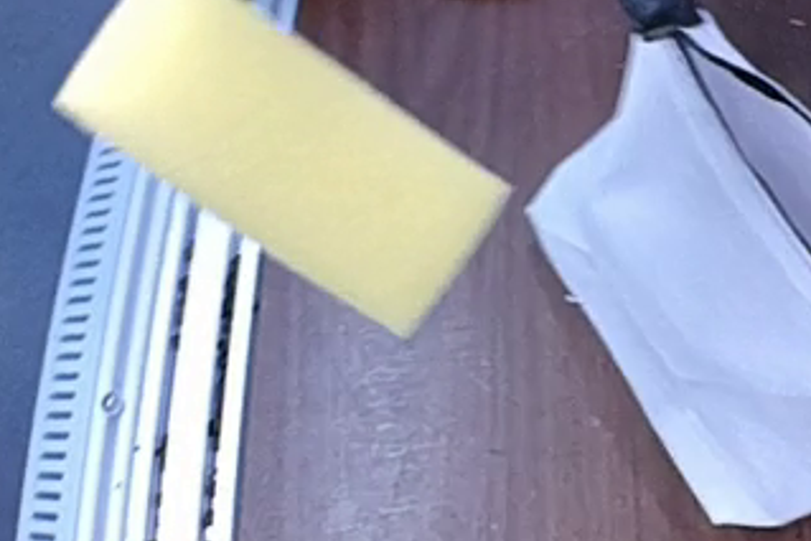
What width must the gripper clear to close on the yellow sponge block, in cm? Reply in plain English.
About 2.9 centimeters across.
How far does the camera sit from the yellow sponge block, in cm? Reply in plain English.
The camera is 12.4 centimeters from the yellow sponge block.
